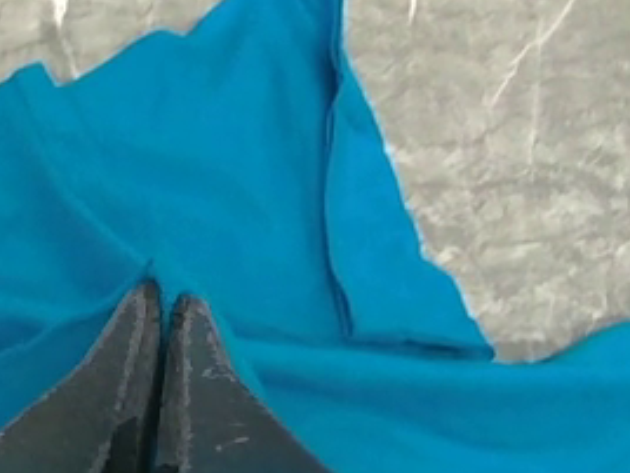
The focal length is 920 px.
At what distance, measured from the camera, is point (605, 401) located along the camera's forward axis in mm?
388

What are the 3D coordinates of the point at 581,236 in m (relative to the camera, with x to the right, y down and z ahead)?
(0.119, 0.000, 0.433)

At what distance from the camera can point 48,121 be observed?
11.29 inches

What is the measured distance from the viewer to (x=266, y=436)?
89 mm

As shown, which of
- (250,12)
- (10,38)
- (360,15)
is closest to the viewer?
(10,38)

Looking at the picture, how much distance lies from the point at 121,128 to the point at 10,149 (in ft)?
0.140

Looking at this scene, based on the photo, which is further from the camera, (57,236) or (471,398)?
(471,398)

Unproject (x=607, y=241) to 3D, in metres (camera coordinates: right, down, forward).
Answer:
(0.134, 0.002, 0.442)

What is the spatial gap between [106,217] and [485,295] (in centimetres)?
16.8

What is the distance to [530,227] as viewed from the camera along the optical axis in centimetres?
41.7

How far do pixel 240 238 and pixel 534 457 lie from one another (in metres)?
0.150

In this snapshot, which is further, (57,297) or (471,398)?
(471,398)

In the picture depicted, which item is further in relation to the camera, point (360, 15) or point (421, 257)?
point (360, 15)

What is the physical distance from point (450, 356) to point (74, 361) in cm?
14.8

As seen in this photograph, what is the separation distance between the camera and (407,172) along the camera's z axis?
38.7 centimetres

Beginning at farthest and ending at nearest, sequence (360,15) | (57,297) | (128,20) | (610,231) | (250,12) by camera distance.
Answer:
1. (610,231)
2. (360,15)
3. (250,12)
4. (128,20)
5. (57,297)

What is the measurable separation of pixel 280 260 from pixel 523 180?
0.139 metres

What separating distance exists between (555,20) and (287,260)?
215 mm

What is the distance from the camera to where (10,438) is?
8.5 centimetres

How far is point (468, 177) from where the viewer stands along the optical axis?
1.328 feet

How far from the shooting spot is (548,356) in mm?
398

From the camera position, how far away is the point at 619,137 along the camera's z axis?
1.532ft

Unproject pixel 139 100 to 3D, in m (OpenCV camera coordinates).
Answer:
(-0.063, -0.049, 0.323)
